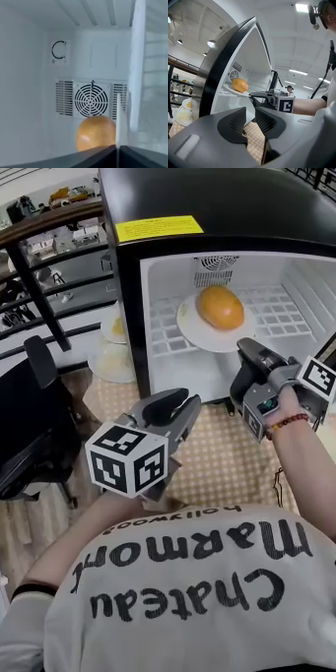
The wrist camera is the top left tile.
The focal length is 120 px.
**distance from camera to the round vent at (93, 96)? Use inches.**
It's roughly 11.1 inches from the lens.

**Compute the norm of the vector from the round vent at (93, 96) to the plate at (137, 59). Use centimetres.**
18.8 centimetres or so.

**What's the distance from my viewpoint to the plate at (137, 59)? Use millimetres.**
Maybe 105 millimetres.

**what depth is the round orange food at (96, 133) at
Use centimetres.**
Estimated at 13.6 centimetres.

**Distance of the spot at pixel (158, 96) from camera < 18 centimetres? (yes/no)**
No.

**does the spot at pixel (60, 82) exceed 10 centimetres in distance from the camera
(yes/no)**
Yes.

